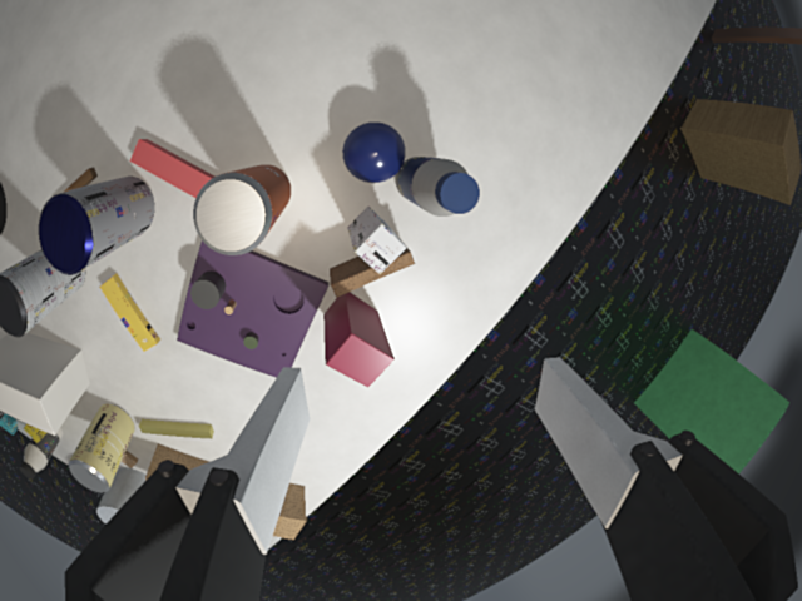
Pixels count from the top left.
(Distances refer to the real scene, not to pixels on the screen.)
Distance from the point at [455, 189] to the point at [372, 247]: 7.8 centimeters
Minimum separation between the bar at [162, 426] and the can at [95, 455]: 1.6 centimeters
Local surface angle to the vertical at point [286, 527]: 90°
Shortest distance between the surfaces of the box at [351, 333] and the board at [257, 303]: 1.0 centimeters
